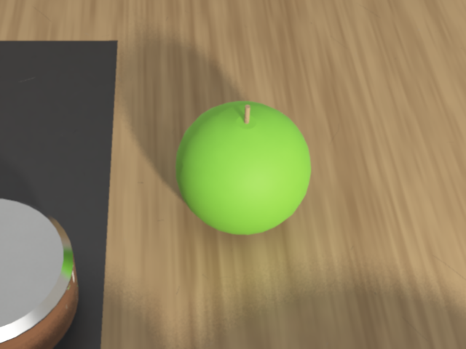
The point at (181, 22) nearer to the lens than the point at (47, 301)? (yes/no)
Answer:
No.
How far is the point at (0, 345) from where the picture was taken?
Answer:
Around 0.355 m.
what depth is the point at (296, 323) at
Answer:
Around 0.403 m.
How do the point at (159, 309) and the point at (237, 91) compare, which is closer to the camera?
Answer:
The point at (159, 309).
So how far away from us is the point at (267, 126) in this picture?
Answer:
Around 0.406 m.
